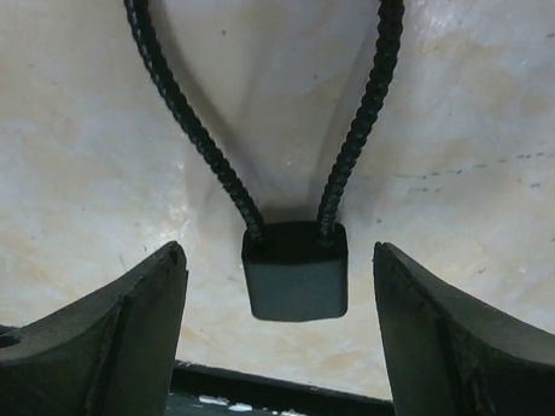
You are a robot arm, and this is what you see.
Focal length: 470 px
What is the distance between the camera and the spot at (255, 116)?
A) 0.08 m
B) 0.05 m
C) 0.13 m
C
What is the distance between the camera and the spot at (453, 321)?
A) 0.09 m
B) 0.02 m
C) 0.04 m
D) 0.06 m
A
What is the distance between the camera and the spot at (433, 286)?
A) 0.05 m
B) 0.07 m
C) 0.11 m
C
